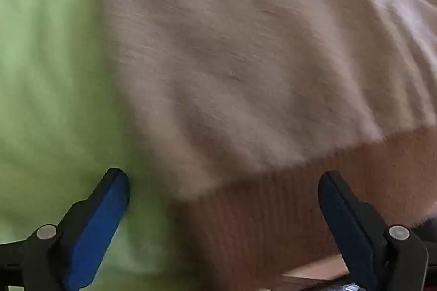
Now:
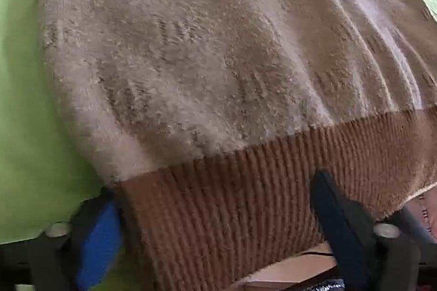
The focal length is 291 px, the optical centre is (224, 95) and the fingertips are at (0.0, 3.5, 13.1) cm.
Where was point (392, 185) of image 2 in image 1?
[427, 195]
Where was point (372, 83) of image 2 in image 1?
[414, 97]
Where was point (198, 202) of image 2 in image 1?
[259, 213]
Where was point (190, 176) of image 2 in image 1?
[255, 190]
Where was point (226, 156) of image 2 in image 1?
[290, 171]
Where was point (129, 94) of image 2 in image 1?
[197, 112]
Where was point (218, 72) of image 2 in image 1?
[280, 89]
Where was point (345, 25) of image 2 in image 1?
[389, 37]
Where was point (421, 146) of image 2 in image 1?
out of view
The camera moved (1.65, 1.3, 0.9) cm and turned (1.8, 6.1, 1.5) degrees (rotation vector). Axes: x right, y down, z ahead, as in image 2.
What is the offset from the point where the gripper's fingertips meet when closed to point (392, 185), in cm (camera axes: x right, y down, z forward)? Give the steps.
Same point in image 1: (427, 195)
Lens distortion: too large to triangulate
Depth ≈ 17.0 cm
Right of the camera ≈ 11.6 cm
Down from the camera ≈ 6.3 cm
Offset = (right, down, depth) − fingertips = (11.6, 6.3, 17.0) − (0.0, 3.5, 13.1) = (11.6, 2.8, 3.9) cm
Between the fingers? no
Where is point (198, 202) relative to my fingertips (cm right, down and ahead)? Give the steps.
Same point in image 1: (259, 213)
Lens distortion: too large to triangulate
Depth ≈ 11.4 cm
Right of the camera ≈ -1.1 cm
Down from the camera ≈ 4.4 cm
Offset = (right, down, depth) − fingertips = (-1.1, 4.4, 11.4) − (0.0, 3.5, 13.1) = (-1.1, 0.9, -1.7) cm
Between the fingers? yes
